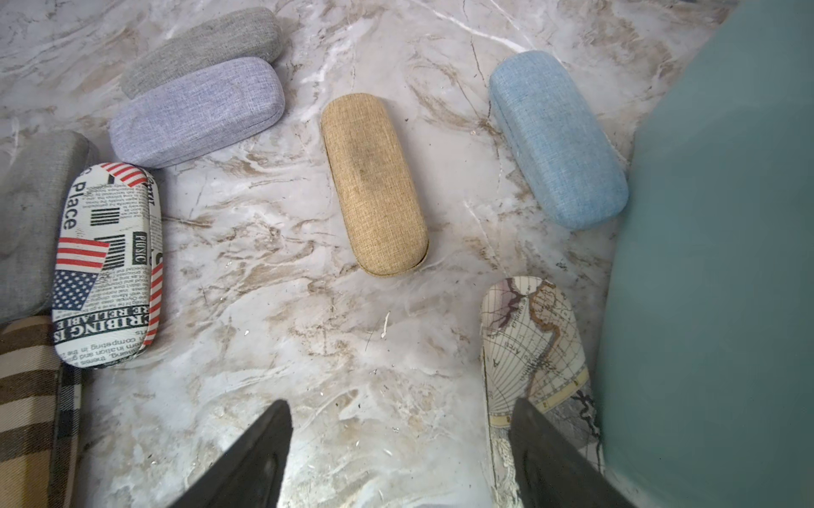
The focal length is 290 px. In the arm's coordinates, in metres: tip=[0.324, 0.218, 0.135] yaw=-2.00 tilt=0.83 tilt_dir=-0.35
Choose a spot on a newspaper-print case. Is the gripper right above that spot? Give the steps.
Newspaper-print case: at (108, 274)
Going straight down, the gripper lands at: (415, 392)
Offset right in the picture ≈ -0.233 m
Offset up in the picture ≈ 0.075 m
Picture right, in the arm's axes = (cos(yaw), sin(yaw)) = (cos(-2.00), sin(-2.00)) = (-0.416, -0.909)
Picture up, in the arm's axes = (-sin(yaw), cos(yaw)) = (0.909, -0.416)
Move = offset right × picture right + offset up × picture up = -0.233 × (-0.416, -0.909) + 0.075 × (0.909, -0.416) = (0.165, 0.181) m
New position = tip + move = (0.324, 0.218) + (0.165, 0.181) = (0.489, 0.399) m
Distance to move = √(0.165² + 0.181²) = 0.245 m
Lined up (within 0.02 m)? 0.245 ≥ 0.02, so no
